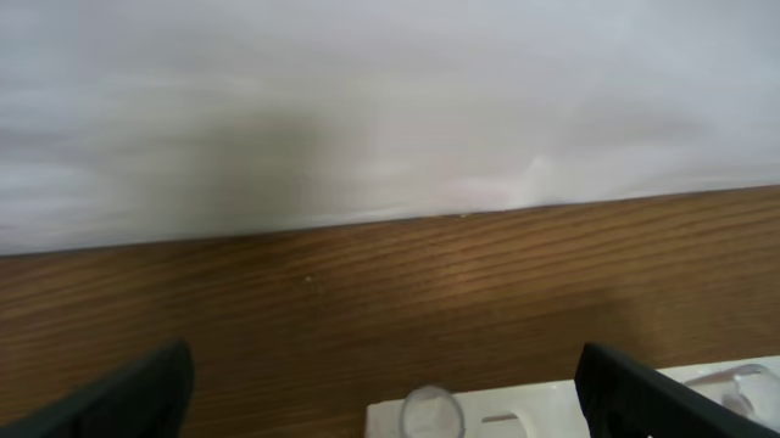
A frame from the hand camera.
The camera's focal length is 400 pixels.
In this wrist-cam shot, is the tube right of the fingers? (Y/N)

Y

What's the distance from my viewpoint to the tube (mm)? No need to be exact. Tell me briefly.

Roughly 213 millimetres from the viewpoint.

